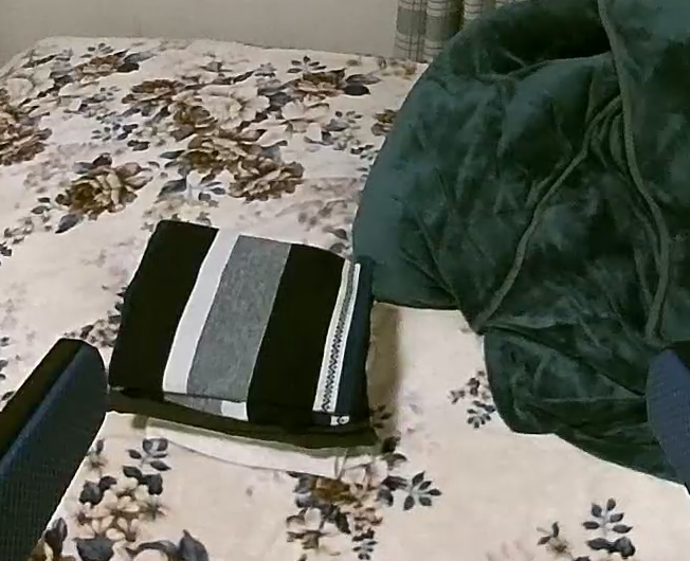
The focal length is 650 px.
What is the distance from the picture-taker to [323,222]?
3.002ft

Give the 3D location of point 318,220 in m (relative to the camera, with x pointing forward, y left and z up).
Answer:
(0.920, 0.038, 0.084)

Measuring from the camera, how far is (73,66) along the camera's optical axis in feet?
4.239

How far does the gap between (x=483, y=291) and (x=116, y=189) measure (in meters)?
0.574

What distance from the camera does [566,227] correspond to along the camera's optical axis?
0.775 meters

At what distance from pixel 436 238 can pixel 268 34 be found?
3.056 feet

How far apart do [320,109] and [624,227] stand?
595 mm

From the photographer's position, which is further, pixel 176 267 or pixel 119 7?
pixel 119 7

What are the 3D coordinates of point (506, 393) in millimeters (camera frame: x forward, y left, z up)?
(710, -177, -129)

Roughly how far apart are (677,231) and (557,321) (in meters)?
0.182

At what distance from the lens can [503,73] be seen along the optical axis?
0.890 meters

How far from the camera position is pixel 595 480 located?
637 mm

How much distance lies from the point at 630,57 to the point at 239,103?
2.252 ft

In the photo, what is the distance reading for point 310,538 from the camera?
0.608m

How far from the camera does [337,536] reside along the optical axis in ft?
1.997

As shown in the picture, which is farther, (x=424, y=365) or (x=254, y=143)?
(x=254, y=143)

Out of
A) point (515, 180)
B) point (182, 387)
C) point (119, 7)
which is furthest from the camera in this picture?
point (119, 7)

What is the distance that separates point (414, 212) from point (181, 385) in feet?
1.240

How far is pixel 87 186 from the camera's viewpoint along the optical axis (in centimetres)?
97.6

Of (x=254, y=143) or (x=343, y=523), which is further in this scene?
(x=254, y=143)

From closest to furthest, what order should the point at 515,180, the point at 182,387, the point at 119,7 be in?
the point at 182,387 < the point at 515,180 < the point at 119,7

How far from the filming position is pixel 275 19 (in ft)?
4.798

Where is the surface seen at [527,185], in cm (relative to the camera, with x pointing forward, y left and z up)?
(81.6, -23.5, 11.8)
